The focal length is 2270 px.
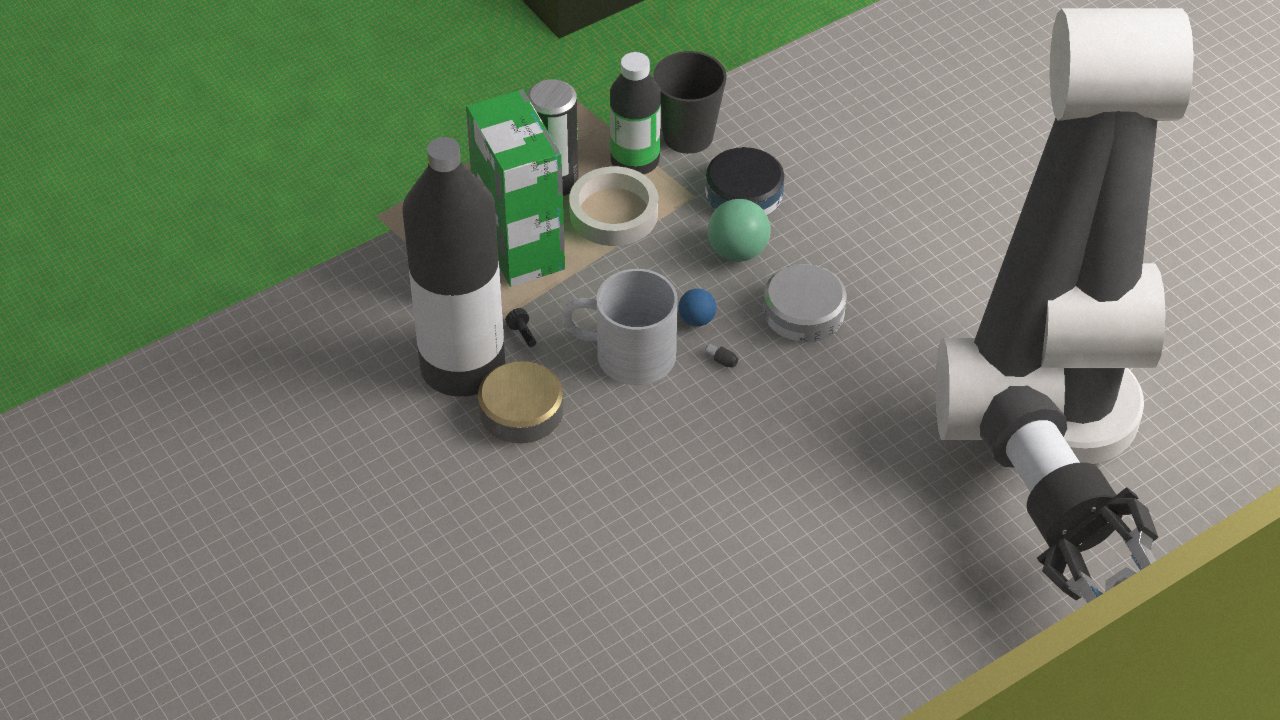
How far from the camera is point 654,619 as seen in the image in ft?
7.019

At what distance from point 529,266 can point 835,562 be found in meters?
0.472

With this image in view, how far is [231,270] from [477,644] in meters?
1.444

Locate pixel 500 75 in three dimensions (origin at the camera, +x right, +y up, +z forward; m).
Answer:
(-0.227, 0.464, 3.704)

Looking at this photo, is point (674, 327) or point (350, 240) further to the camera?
point (350, 240)

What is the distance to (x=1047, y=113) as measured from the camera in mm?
2578

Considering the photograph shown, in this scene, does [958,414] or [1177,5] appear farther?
[1177,5]

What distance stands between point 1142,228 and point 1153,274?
0.179 ft

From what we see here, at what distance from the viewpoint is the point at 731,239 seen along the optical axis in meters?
2.385

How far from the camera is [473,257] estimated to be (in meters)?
2.160

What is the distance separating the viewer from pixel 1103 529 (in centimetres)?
210.4

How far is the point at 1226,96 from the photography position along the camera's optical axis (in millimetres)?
2597

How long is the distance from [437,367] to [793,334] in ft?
1.211

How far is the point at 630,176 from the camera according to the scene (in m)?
2.479

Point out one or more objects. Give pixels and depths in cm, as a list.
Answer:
- plug (722,355): 232.7 cm
- can (745,178): 246.2 cm

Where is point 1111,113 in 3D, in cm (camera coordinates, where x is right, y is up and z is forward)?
(42.6, 22.3, 205.6)

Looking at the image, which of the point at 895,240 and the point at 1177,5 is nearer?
the point at 895,240

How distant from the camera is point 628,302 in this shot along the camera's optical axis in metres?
2.340
